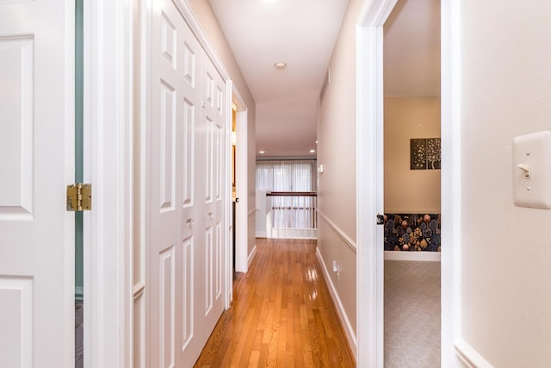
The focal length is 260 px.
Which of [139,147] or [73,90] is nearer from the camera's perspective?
[73,90]

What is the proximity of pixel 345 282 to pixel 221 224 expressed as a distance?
114 cm

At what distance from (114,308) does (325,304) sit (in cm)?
204

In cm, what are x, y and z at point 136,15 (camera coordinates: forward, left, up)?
(105, 56, 68)

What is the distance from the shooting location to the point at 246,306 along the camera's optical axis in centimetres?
246

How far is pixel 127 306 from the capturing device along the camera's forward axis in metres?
0.93

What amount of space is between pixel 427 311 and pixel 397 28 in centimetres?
249

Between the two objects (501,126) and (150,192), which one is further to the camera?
(150,192)

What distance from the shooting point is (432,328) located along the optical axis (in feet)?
6.71

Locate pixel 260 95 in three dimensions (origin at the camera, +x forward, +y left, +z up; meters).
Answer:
(3.85, 0.22, 1.31)

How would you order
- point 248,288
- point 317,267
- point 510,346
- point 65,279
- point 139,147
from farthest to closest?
point 317,267 > point 248,288 > point 139,147 > point 65,279 > point 510,346

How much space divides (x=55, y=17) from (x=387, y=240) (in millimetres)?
4157

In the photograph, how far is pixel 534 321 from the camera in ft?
1.43

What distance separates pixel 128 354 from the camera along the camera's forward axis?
938mm

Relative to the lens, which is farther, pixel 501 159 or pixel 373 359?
pixel 373 359

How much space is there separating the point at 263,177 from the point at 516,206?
33.3 feet

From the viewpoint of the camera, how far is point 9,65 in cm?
88

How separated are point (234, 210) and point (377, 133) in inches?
94.3

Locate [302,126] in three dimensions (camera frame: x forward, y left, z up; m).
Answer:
(5.63, -0.59, 1.25)

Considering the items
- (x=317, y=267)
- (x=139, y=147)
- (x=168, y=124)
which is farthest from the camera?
(x=317, y=267)

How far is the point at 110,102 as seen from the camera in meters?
0.89

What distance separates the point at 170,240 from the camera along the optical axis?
133 centimetres

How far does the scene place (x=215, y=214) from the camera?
7.03ft
